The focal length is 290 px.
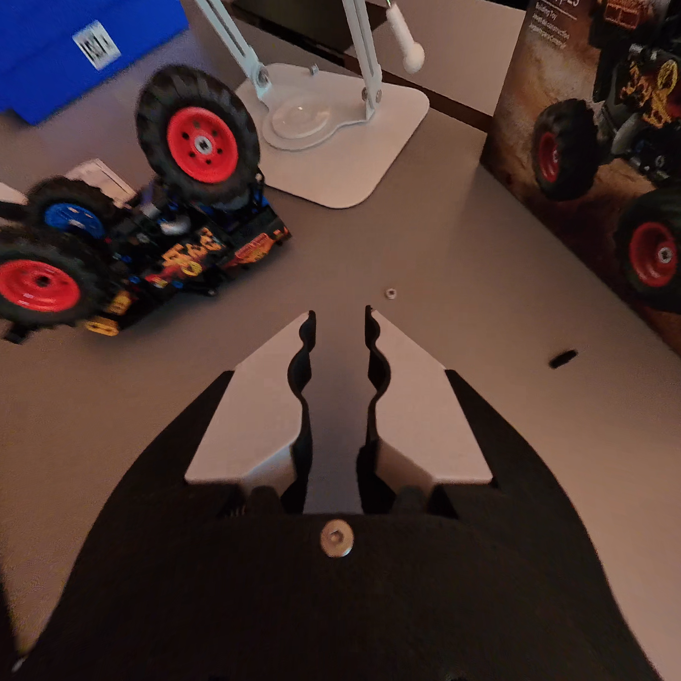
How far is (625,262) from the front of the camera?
0.580ft

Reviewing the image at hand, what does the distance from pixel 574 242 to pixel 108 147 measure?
0.496m

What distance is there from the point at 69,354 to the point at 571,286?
1.301ft

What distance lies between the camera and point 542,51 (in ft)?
0.546

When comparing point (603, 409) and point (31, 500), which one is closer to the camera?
point (603, 409)

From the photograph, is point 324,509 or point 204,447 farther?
point 324,509

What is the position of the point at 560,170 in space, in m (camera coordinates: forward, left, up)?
(0.189, -0.145, 0.112)

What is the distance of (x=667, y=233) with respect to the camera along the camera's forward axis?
0.151m

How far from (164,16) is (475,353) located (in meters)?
0.605

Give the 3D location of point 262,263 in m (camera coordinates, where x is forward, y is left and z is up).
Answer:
(0.248, 0.068, 0.067)

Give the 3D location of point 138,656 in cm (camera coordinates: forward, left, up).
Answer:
(3.8, 2.7, -4.2)

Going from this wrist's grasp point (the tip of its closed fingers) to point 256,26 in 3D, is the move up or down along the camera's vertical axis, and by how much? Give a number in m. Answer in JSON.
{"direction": "up", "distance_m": 0.440}

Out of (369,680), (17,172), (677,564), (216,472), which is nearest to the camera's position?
(369,680)

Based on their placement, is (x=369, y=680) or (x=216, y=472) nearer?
(x=369, y=680)

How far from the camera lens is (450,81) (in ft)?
0.970

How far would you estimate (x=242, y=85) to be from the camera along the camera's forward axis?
1.122 ft

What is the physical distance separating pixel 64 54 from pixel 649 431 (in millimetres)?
695

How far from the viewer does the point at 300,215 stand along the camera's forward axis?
0.261 metres

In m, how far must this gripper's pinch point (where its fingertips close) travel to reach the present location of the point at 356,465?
0.098

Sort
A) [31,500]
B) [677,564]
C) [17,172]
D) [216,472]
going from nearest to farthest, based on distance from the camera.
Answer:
1. [216,472]
2. [677,564]
3. [31,500]
4. [17,172]

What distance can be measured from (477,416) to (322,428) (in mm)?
129

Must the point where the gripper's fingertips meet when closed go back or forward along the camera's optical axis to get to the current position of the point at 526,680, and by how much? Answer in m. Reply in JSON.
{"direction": "back", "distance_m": 0.116}

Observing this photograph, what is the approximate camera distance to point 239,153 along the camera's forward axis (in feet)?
0.514

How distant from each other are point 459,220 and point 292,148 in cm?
17.8

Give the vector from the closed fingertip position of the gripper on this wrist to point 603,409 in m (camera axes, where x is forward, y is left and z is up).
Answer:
(0.018, -0.157, -0.056)

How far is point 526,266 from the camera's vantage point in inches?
8.29

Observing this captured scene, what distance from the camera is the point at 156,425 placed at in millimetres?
208
